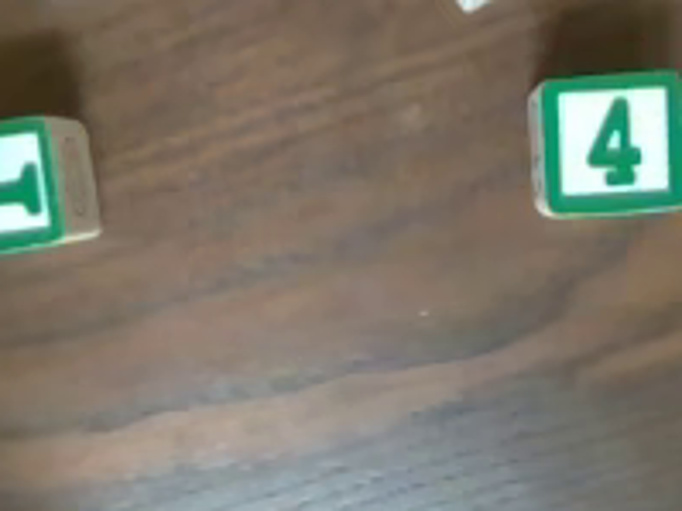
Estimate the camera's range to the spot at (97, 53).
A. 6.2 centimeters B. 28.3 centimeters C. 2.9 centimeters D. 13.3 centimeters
B. 28.3 centimeters
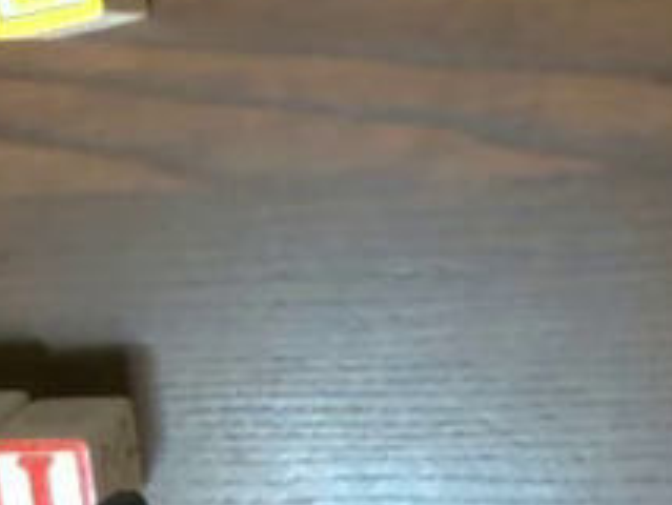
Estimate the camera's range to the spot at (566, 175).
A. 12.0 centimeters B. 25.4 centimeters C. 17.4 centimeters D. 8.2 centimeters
B. 25.4 centimeters
